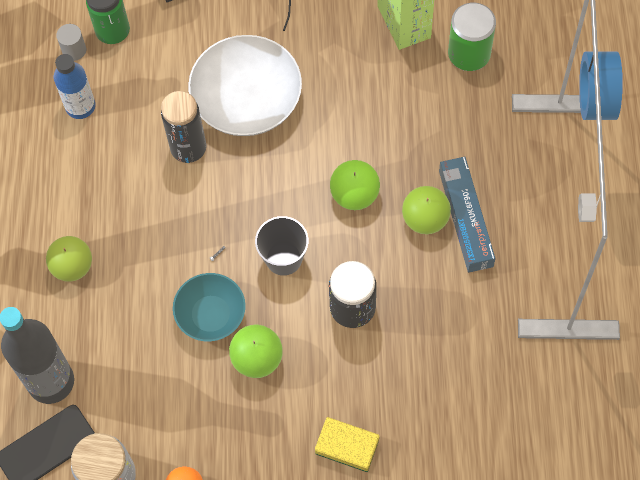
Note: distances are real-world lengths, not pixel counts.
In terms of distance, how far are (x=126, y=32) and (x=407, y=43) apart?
0.488 metres

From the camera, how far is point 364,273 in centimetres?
231.9

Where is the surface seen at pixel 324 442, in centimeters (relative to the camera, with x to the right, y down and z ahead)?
(0.7, 31.1, 231.1)

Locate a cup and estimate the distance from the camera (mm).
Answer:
[282, 244], 2464 mm

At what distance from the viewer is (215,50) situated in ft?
8.429

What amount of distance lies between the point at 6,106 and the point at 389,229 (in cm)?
69.3

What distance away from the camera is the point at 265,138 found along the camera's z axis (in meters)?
2.544

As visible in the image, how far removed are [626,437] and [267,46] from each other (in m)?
0.885

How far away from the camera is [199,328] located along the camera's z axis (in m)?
2.411

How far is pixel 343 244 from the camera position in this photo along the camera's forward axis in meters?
2.466

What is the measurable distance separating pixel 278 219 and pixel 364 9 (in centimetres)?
46.0

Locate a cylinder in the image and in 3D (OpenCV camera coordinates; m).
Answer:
[71, 41], at (-0.424, -0.338, 2.563)

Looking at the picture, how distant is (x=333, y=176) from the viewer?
2.449 metres

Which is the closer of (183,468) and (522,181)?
(183,468)

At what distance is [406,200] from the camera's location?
7.980 ft

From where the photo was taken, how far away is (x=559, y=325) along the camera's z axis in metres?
2.391

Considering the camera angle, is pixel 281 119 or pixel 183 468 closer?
pixel 183 468

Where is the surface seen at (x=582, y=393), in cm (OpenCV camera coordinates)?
(41.2, 24.1, 235.9)

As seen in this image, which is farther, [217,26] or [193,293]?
[217,26]
